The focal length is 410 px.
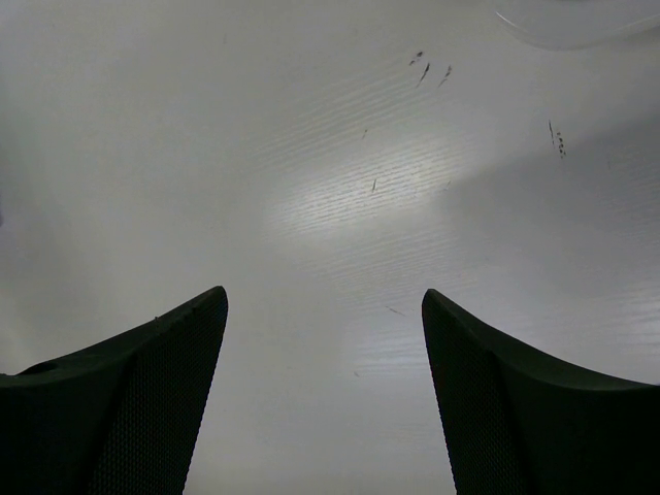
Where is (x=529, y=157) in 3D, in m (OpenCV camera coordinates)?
(0.116, -0.053, 0.244)

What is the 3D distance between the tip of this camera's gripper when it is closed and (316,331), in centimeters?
20.8

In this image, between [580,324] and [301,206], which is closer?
[580,324]

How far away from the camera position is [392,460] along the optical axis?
1.145ft

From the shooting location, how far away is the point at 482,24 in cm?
23.7

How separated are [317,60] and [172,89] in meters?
0.144

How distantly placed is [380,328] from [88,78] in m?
0.369

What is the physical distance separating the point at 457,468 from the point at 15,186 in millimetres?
599

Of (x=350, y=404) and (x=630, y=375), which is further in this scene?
(x=350, y=404)

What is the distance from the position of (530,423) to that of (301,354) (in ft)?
1.024

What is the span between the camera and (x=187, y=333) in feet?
0.368

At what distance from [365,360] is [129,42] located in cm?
34.8

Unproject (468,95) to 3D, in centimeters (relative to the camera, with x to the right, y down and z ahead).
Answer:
(8.0, -9.3, 25.0)

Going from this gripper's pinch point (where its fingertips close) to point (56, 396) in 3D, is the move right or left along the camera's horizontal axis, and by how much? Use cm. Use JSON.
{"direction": "left", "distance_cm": 3.7}

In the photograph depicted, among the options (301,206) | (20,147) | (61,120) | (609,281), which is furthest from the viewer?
(20,147)

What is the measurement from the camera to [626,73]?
0.214 m

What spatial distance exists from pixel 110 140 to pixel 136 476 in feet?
1.303

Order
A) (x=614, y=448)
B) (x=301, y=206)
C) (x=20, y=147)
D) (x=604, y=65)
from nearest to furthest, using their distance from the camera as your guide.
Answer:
(x=614, y=448) → (x=604, y=65) → (x=301, y=206) → (x=20, y=147)

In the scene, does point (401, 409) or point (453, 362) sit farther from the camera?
point (401, 409)

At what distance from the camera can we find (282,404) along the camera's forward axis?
390mm

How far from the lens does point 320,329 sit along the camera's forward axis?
1.137 feet

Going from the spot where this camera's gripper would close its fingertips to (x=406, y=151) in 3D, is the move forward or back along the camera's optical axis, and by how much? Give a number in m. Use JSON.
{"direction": "forward", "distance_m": 0.127}

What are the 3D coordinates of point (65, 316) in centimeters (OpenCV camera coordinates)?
(-35.8, 9.4, 52.4)

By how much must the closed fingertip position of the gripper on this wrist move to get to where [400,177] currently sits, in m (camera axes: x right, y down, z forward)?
(0.049, -0.065, 0.133)

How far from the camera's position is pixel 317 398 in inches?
14.51

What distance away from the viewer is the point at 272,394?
392 mm

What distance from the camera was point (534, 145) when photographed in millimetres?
242
